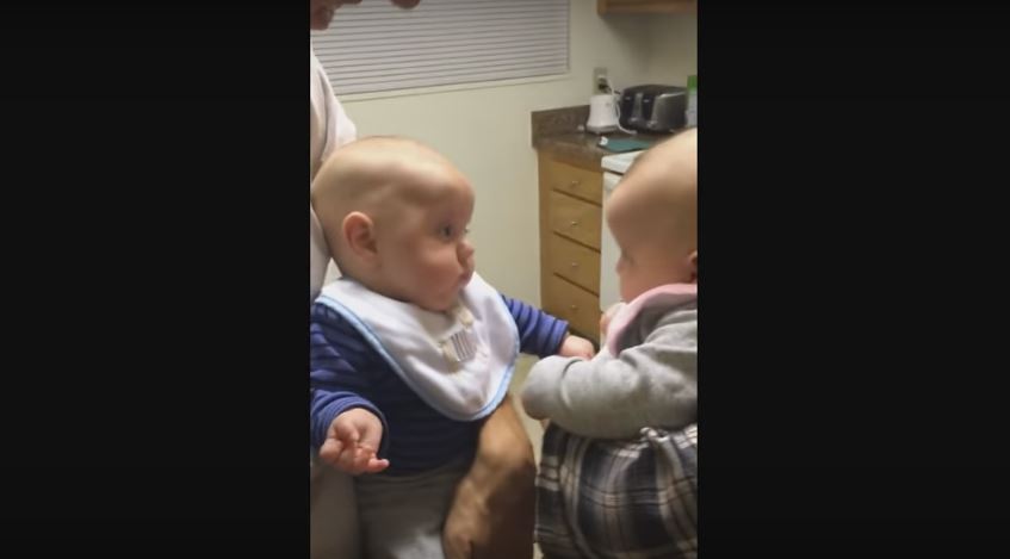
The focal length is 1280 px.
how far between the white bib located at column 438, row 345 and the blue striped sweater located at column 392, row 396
About 6.1 centimeters, straight-line.
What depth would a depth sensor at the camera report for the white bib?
About 114.6 centimeters from the camera.
